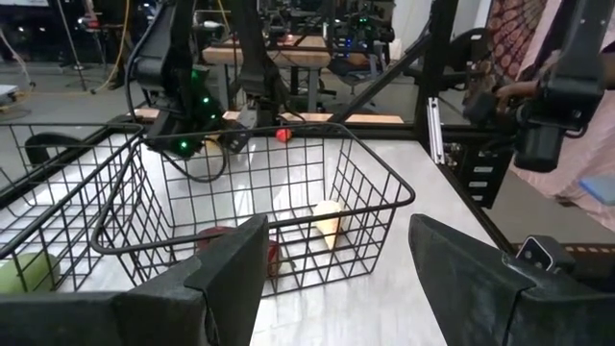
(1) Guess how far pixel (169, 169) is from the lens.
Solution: 0.578m
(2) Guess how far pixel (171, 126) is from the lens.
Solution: 0.485m
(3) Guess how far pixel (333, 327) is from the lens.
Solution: 0.315m
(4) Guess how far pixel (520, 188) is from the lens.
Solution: 2.139m
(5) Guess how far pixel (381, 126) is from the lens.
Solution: 0.765m
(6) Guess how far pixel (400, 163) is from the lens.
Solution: 0.643m
